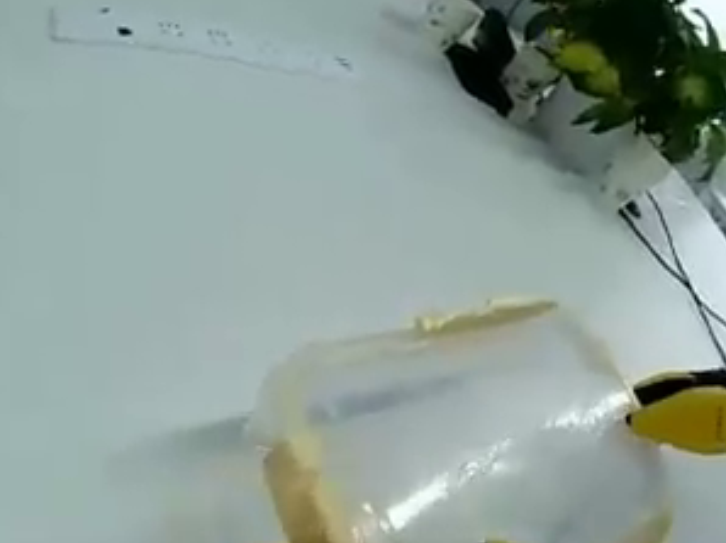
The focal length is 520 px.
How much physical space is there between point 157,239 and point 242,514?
125 millimetres

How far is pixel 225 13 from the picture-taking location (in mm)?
400

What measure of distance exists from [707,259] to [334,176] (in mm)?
1001

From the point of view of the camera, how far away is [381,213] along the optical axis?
1.077 ft

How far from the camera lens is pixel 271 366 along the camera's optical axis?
212 millimetres

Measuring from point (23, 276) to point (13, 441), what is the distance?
0.068m

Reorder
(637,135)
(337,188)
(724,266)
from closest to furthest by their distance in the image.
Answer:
(337,188) < (637,135) < (724,266)

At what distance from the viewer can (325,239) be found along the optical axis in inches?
11.16

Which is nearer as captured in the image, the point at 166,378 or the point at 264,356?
the point at 166,378

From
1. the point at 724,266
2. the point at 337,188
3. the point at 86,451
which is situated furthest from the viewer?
the point at 724,266

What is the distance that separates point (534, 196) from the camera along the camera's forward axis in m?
0.505

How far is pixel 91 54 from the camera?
0.899 feet

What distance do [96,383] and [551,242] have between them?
1.330 feet

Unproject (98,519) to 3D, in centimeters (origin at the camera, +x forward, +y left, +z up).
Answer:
(13.6, 8.7, -7.8)

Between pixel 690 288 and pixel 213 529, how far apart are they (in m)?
0.777

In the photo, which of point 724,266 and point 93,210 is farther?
point 724,266

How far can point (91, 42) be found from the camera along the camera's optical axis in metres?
0.281

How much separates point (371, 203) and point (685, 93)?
45.8cm

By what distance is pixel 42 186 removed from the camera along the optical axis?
7.92 inches

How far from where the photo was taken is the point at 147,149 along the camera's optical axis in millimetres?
251

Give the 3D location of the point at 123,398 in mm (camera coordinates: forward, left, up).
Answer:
(168, 87, -44)

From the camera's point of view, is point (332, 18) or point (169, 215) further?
point (332, 18)

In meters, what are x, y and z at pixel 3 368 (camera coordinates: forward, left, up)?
(0.147, 0.128, -0.031)
